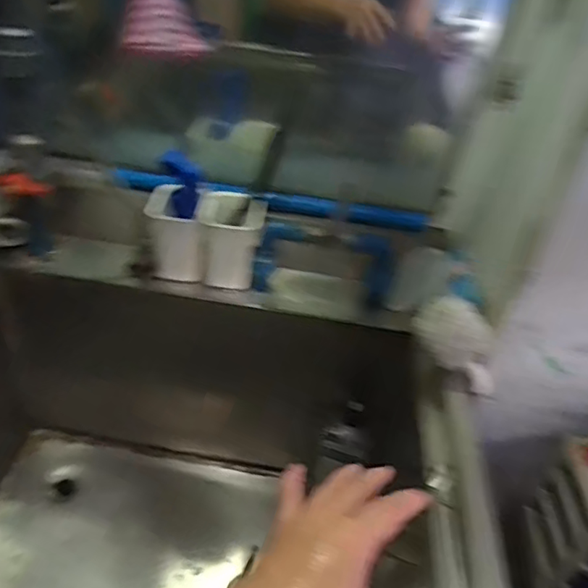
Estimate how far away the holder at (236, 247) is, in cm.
81.8
